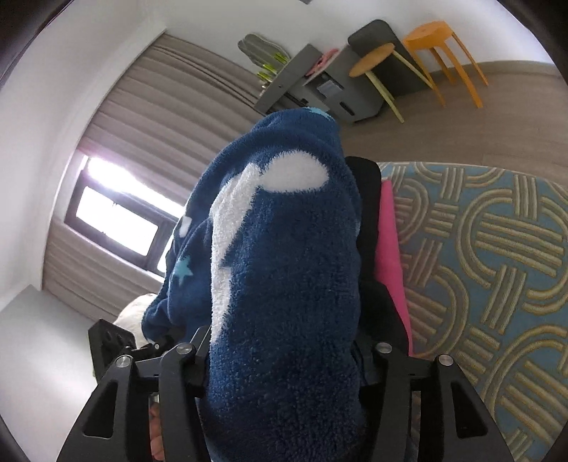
distance from camera to pixel column 342, row 266 ... 7.9 cm
distance pixel column 342, row 266 to pixel column 253, row 229 ... 3.6 cm
less depth (pixel column 253, row 229 vs pixel column 150, row 162) ... Pixel column 253, row 229
distant one of pixel column 279, row 285, pixel column 176, row 198 ... Pixel column 176, row 198
distance camera to pixel column 272, row 371 ... 6.0 cm
pixel column 318, row 72 z-depth ... 121.4 cm
